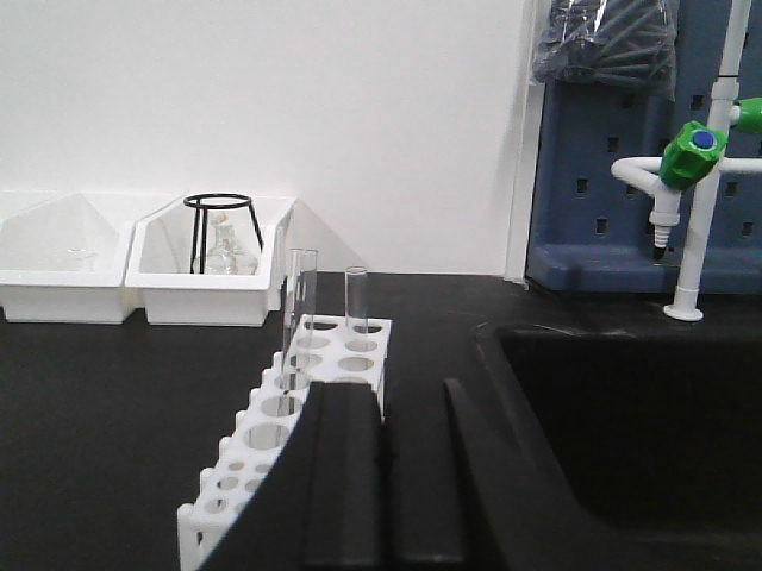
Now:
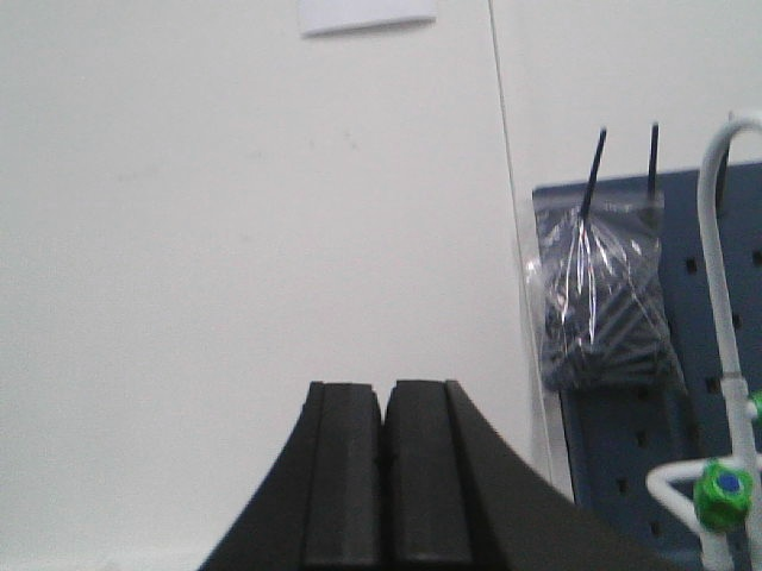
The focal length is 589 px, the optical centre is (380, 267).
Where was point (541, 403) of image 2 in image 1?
[523, 101]
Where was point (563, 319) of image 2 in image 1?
[571, 5]
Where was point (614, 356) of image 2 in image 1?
[614, 51]
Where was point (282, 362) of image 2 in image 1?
[262, 20]
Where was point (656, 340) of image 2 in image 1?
[661, 40]
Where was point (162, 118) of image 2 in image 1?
out of view
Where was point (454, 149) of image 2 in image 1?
out of view
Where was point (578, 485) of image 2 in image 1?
[541, 183]
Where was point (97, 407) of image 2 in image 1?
[59, 41]
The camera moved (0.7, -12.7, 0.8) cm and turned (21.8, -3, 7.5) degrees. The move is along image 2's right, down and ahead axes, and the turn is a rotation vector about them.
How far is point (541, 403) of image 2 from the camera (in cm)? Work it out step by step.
Match in image 1: (523, 101)
Lens distortion: small
Without the rotation = (523, 101) rotated by (-21.8, 3, -7.5) degrees = (542, 310)
Shift in y = 310 - 403 = -93 px
Pixels from centre = 310 - 267 = 43 px
Depth = (focal length * move down - pixels from centre * move ahead) / shift = (589 * (-12.7) - 43 * 0.8) / (-93) = (-7480.3 - 34.4) / (-93) = -7514.7 / (-93) = 80.8 cm
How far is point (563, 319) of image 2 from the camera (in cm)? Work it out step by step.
Match in image 1: (571, 5)
Lens distortion: small
Without the rotation = (571, 5) rotated by (-21.8, 3, -7.5) degrees = (567, 220)
Shift in y = 220 - 319 = -99 px
Pixels from centre = 220 - 267 = -47 px
Depth = (focal length * move down - pixels from centre * move ahead) / shift = (589 * (-12.7) - (-47) * 0.8) / (-99) = (-7480.3 - (-37.6)) / (-99) = -7442.7 / (-99) = 75.2 cm
